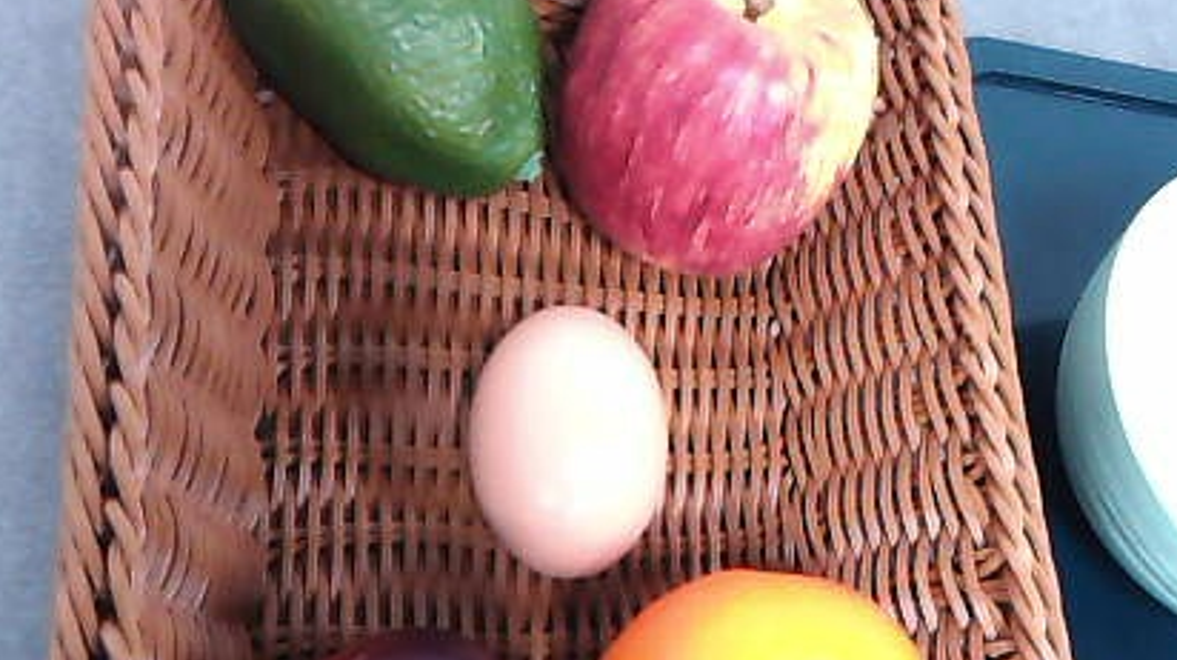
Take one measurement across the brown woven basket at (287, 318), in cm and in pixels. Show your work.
Actual size ≈ 19.9 cm
Opposite edges: (66, 450), (1014, 370)
Size in the image = √((1014 − 66)² + (450 − 370)²) = 951 px
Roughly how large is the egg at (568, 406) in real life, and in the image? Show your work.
Actual size ≈ 5.9 cm
Opposite edges: (568, 307), (568, 575)
Size in the image = 575 − 307 = 268 px
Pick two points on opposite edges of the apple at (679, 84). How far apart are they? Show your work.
Actual size ≈ 6.6 cm
Opposite edges: (579, 34), (845, 167)
Size in the image = √((845 − 579)² + (167 − 34)²) = 297 px
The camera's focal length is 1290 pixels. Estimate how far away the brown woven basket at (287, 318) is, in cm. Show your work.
Distance from the camera = focal length × actual size / size in the image = 1290 × 19.9 / 951 = 27.0 cm
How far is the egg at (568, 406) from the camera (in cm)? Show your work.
Distance from the camera = focal length × actual size / size in the image = 1290 × 5.9 / 268 = 28.4 cm
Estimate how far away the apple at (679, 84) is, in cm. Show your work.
Distance from the camera = focal length × actual size / size in the image = 1290 × 6.6 / 297 = 28.7 cm
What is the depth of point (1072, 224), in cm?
40.4
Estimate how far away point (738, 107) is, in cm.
27.5
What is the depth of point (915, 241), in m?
0.316
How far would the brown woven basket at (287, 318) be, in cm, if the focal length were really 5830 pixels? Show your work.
Distance from the camera = focal length × actual size / size in the image = 5830 × 19.9 / 951 = 122.0 cm
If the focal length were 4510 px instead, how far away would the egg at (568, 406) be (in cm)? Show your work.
Distance from the camera = focal length × actual size / size in the image = 4510 × 5.9 / 268 = 99.3 cm
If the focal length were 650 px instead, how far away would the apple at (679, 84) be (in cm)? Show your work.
Distance from the camera = focal length × actual size / size in the image = 650 × 6.6 / 297 = 14.4 cm
